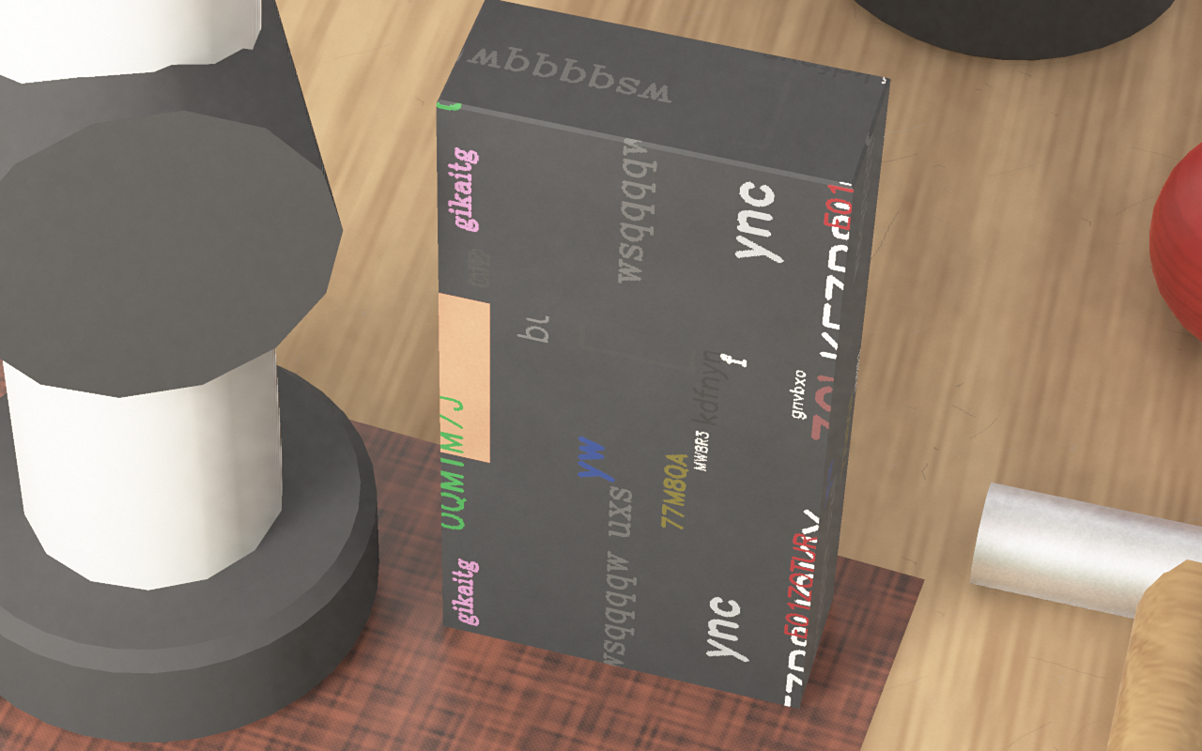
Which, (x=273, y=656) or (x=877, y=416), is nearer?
(x=273, y=656)

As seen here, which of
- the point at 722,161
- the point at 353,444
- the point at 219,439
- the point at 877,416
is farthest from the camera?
the point at 877,416

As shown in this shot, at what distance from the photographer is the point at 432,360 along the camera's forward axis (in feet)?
3.141

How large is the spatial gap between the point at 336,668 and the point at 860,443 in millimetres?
158

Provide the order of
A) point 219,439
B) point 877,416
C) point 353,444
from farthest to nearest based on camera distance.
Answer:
point 877,416
point 353,444
point 219,439

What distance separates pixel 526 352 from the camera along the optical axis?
2.661ft

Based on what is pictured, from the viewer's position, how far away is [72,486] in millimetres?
831

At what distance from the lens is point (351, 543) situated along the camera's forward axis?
0.866 meters

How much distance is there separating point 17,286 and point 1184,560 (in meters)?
0.308

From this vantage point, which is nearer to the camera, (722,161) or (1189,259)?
(722,161)

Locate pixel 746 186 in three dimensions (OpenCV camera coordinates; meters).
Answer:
(0.031, -0.041, 0.755)

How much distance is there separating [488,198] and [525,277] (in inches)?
0.94

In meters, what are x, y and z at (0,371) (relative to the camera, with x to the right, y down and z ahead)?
(-0.163, -0.001, 0.950)

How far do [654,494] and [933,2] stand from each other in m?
0.260

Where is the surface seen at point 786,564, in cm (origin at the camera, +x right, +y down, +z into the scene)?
(4.4, 4.5, 83.8)

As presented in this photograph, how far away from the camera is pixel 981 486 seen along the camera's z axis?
93.0 centimetres

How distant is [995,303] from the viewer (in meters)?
0.978

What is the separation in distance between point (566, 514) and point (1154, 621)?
0.149 meters

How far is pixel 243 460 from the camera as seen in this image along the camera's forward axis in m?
0.837

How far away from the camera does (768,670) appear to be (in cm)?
86.8

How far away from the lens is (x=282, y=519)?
86.9cm

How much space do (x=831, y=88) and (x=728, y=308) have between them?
0.055m
